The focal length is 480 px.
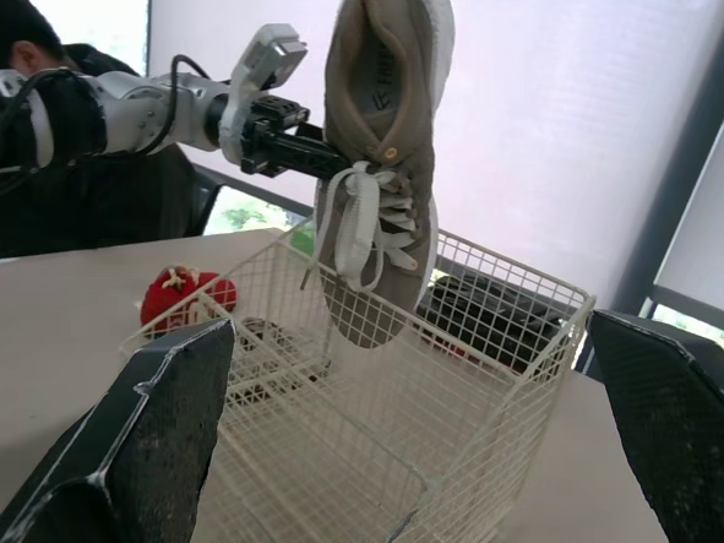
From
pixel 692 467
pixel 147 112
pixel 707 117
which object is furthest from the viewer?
pixel 707 117

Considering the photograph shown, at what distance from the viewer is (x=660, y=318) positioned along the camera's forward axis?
32.13 inches

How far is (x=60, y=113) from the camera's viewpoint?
0.346 meters

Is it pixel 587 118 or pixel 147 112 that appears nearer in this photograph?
pixel 147 112

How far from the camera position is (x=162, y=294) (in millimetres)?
530

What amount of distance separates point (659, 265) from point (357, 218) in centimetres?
70.8

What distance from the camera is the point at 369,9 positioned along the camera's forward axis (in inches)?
10.61

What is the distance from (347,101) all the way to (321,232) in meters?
0.093

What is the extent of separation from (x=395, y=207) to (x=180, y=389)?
26.4cm

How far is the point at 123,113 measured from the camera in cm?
37.3

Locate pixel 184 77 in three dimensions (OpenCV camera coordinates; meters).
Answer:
(-0.146, -0.159, 0.401)

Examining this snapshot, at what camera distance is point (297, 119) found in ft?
1.299

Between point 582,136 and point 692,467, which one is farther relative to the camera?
point 582,136

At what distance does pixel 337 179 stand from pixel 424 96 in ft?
0.248

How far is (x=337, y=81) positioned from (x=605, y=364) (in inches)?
10.08

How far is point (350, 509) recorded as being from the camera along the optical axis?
0.376 m

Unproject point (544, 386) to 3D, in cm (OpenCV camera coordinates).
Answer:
(11.2, 7.1, 29.2)

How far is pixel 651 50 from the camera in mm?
752

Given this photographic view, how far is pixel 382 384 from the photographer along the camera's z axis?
21.42 inches

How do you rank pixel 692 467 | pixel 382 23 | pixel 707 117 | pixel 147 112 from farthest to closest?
1. pixel 707 117
2. pixel 147 112
3. pixel 382 23
4. pixel 692 467

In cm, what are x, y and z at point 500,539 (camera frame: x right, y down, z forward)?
(11.0, 21.3, 37.5)

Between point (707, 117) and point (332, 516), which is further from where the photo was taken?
point (707, 117)

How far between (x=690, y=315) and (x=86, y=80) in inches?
35.34
